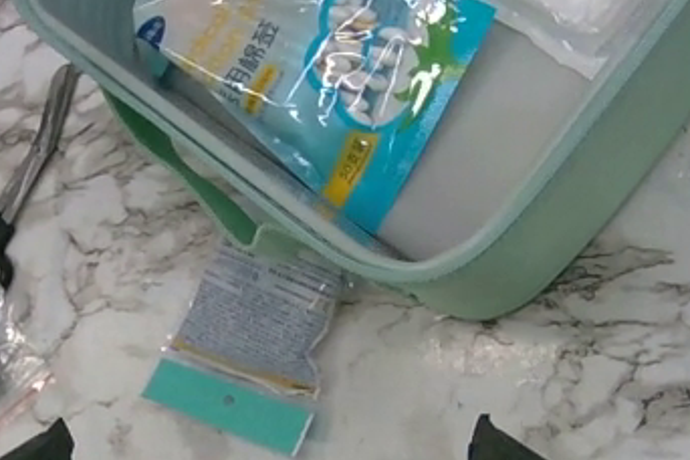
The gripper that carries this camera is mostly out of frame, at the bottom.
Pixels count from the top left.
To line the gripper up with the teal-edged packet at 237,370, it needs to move 2 cm left.
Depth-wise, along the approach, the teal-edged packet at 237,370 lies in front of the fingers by 13 cm.
